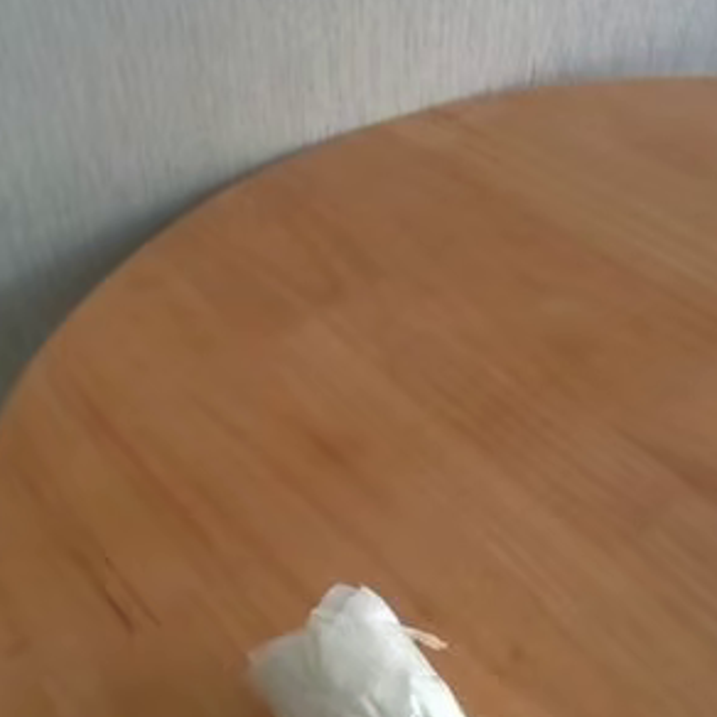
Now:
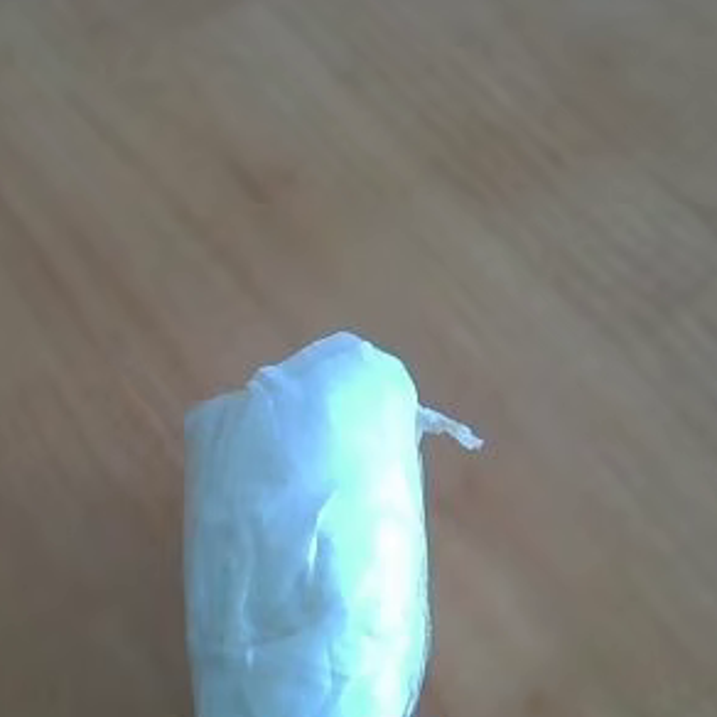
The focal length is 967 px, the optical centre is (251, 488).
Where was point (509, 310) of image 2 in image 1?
[526, 530]
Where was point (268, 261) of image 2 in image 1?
[347, 504]
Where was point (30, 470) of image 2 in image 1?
[190, 662]
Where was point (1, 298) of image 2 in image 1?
[153, 540]
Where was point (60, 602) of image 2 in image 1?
out of view
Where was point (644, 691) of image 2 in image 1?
out of view
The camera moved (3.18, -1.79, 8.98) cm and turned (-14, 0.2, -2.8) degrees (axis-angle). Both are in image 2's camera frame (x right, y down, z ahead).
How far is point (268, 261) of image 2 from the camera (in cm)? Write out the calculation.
Same point in image 1: (347, 504)
Lens distortion: small
Corrected for the turn = (347, 504) rotated by (14, -0.2, 2.8) degrees = (351, 269)
Parallax in x = 351 - 268 = 83 px
Pixels from centre = 351 - 251 = 100 px
Depth = (focal length * move right - pixels from centre * move ahead) / parallax = (967 * 3.18 - 100 * 8.98) / 83 = (3075.06 - 898) / 83 = 2177.06 / 83 = 26.2 cm
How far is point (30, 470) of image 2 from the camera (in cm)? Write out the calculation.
Same point in image 1: (190, 662)
Lens distortion: small
Corrected for the turn = (190, 662) rotated by (14, -0.2, 2.8) degrees = (185, 421)
Parallax in x = 185 - 30 = 155 px
Pixels from centre = 185 - 251 = -66 px
Depth = (focal length * move right - pixels from centre * move ahead) / parallax = (967 * 3.18 - (-66) * 8.98) / 155 = (3075.06 - (-592.68)) / 155 = 3667.74 / 155 = 23.7 cm
